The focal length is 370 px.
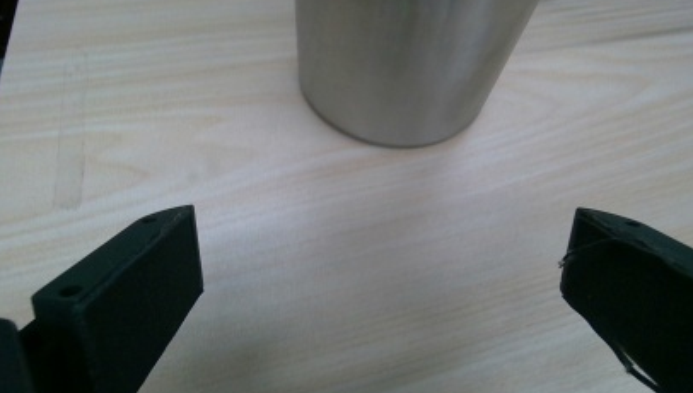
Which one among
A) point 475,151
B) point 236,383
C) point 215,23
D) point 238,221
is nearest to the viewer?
point 236,383

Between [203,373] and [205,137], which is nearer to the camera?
[203,373]

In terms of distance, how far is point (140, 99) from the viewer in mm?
160

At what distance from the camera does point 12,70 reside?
0.17 metres

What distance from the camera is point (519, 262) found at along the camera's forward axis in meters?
0.13

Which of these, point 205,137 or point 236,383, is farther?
point 205,137

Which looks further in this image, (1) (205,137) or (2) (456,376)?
(1) (205,137)

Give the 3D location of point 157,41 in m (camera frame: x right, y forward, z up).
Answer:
(-0.092, 0.181, 0.075)

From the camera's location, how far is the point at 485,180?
149 millimetres

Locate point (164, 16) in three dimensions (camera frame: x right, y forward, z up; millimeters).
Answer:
(-94, 191, 93)

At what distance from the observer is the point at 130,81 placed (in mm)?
166

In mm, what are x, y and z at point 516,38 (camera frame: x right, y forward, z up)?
(58, 126, 54)

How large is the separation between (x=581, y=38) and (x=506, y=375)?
0.613 ft

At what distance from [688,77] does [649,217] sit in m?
0.10

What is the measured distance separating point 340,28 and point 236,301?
9.3 cm

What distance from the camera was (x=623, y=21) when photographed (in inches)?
8.42

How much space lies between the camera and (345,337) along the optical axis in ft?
0.38

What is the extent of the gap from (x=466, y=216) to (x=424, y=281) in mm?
32

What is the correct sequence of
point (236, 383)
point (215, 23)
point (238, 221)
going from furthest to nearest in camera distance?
1. point (215, 23)
2. point (238, 221)
3. point (236, 383)

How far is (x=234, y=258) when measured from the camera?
12.6 cm

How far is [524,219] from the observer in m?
0.14

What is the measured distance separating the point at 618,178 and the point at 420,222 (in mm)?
90

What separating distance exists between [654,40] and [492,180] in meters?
0.15
